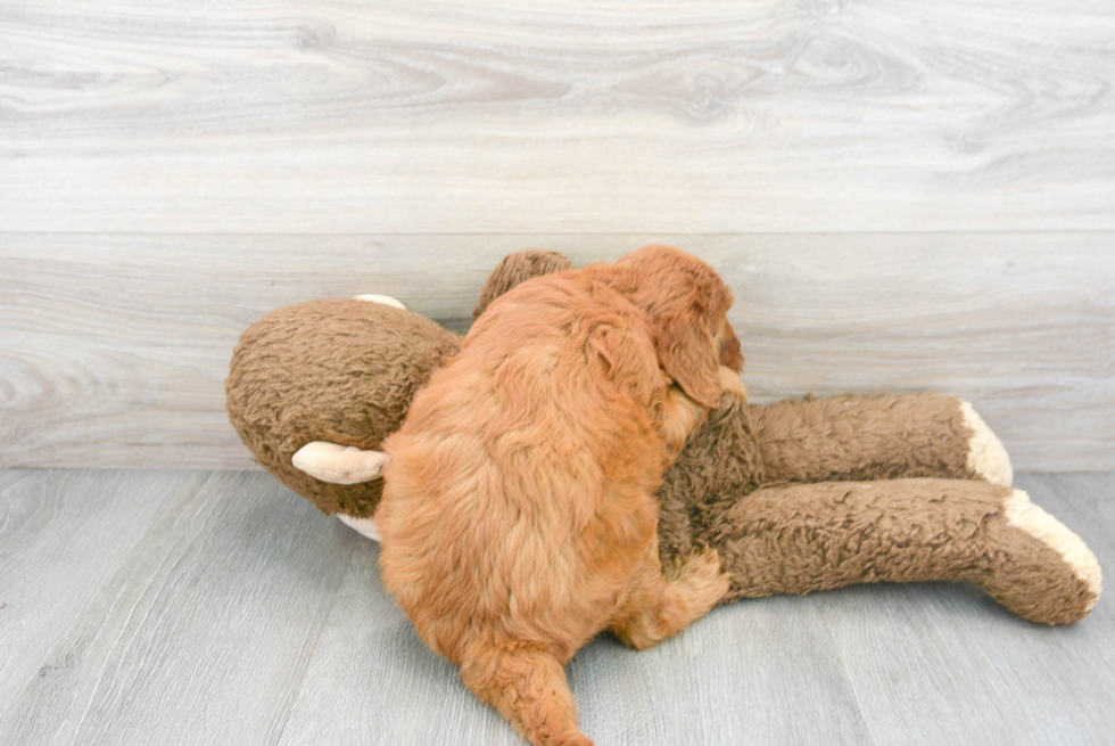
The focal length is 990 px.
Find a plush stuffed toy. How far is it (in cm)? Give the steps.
Pixel: (711, 491)
Opposite edges: (233, 368), (1093, 559)
Size in the image = sqrt((1093 - 233)^2 + (559 - 368)^2) = 881 px
Physical size: about 52.0 cm
Depth = focal length * physical size / size in the image = 990 * 52.0 / 881 = 58.4 cm
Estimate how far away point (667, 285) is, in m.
0.543
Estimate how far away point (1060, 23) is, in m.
0.601
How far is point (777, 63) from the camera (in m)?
0.606
